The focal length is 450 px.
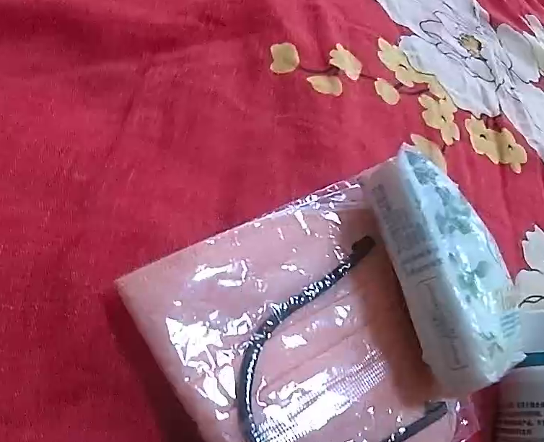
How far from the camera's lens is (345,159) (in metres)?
0.167

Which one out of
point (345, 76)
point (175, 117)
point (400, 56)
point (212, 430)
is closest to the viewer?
point (212, 430)

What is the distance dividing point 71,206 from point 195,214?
0.039m

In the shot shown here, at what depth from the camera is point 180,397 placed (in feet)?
0.331

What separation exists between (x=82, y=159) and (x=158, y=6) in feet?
0.270

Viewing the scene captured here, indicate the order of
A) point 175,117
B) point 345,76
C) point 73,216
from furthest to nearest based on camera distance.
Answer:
point 345,76 → point 175,117 → point 73,216

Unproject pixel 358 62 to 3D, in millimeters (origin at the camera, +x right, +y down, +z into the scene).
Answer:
(39, -78, 200)

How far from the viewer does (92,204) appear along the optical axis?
0.126m

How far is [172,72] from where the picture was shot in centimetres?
15.9

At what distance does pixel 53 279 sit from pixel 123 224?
0.026 m

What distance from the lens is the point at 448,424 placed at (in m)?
0.127

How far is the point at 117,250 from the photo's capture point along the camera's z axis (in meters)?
0.123

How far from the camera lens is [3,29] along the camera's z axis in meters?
0.141

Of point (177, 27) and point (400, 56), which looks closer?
point (177, 27)

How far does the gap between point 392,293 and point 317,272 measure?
2.7cm

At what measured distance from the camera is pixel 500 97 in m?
0.248

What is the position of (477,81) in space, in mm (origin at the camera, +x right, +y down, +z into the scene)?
(121, -93, 244)

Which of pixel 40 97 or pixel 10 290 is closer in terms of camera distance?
pixel 10 290

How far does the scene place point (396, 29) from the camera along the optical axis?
233 mm

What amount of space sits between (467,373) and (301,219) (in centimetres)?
6.7

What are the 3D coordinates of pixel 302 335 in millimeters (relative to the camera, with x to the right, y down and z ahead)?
(8, 31, 119)

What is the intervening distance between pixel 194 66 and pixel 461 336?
0.134 metres

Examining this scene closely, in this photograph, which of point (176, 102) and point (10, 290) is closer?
point (10, 290)
